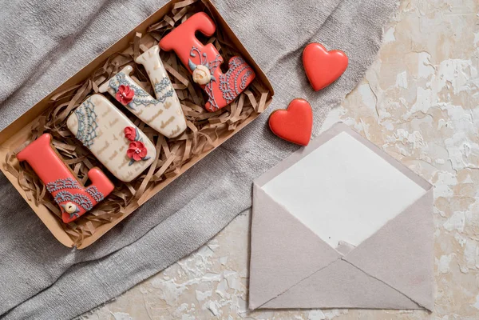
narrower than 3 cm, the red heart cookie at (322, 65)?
No
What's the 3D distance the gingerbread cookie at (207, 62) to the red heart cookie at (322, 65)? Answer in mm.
112 mm
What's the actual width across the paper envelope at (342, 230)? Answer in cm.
16.9 cm
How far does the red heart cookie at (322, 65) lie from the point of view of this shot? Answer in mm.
659 mm
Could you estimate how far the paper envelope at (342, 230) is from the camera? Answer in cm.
67.4 cm
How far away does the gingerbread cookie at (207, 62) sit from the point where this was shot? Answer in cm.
61.5 cm
